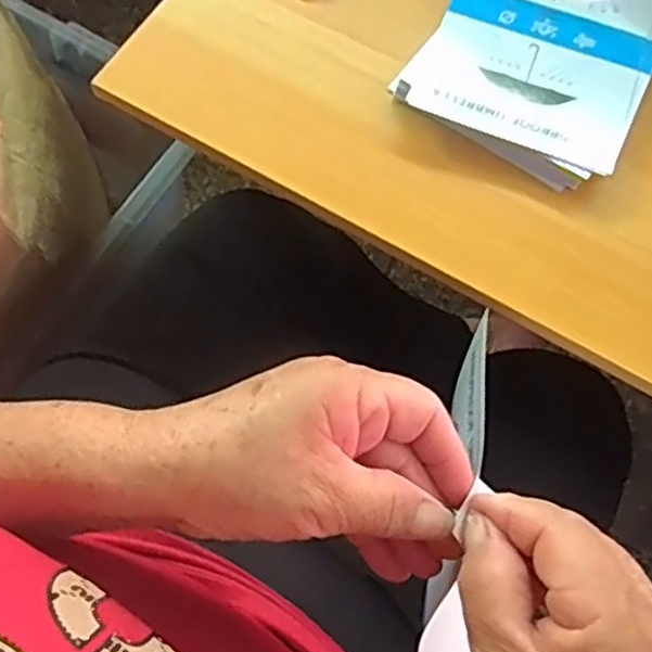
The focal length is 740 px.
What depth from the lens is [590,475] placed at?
50.1cm

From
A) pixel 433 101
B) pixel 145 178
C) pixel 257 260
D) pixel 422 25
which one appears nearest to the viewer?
pixel 433 101

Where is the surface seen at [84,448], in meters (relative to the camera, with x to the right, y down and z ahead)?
(-0.078, 0.040, 0.234)

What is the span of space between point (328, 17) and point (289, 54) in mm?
42

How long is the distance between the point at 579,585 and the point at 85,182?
61.3cm

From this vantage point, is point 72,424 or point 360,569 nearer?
point 72,424

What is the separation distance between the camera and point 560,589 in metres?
0.214

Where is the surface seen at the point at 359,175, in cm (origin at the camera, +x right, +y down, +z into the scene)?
(2.0, -8.9, 44.5)

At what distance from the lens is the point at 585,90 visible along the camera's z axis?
1.454 ft

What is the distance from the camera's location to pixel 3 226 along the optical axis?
470 mm

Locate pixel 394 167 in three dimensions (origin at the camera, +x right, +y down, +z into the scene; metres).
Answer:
(0.040, -0.093, 0.443)

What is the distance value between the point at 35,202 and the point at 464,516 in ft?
1.373

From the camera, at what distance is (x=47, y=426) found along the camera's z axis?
24.1 centimetres

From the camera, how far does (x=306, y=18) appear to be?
0.473m

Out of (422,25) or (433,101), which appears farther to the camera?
(422,25)

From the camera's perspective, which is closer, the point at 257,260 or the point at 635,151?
the point at 635,151

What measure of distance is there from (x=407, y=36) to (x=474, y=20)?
1.73 inches

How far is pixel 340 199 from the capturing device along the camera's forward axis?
44.7 cm

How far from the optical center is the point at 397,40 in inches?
18.90

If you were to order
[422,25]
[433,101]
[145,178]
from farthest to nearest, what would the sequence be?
1. [145,178]
2. [422,25]
3. [433,101]

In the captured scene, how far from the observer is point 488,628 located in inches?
8.80

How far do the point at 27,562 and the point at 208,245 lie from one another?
0.362m

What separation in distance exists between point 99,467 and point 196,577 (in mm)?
97
